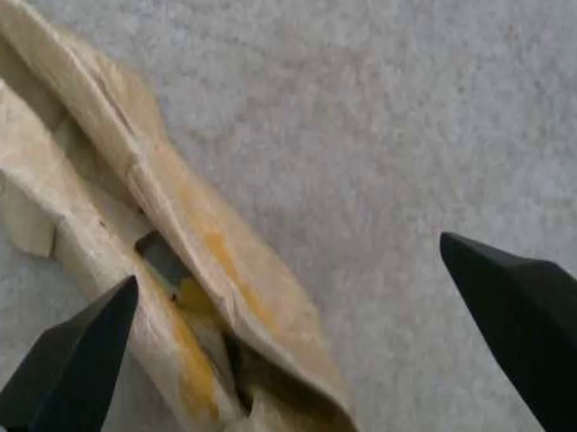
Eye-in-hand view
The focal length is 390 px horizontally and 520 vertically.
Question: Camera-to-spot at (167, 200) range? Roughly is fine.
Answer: The spot at (167, 200) lies at roughly 13 centimeters from the camera.

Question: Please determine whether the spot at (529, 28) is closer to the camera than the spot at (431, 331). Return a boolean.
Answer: false

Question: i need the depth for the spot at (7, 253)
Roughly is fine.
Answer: The distance from the camera to the spot at (7, 253) is 15 centimeters.

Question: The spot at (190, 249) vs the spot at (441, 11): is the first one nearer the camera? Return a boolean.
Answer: true

